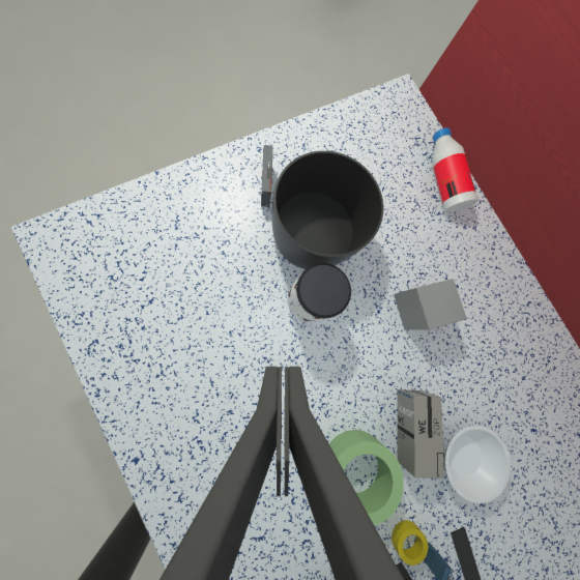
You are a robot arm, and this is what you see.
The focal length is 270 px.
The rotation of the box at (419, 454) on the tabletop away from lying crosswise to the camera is 86 degrees.
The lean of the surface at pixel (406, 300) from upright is 0 degrees.
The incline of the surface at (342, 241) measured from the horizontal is 0 degrees.
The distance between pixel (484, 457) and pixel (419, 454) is 15 centimeters.
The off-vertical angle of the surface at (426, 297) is 89 degrees.
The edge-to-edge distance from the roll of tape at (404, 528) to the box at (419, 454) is 8 centimeters.
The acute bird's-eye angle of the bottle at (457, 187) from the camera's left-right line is 80 degrees.
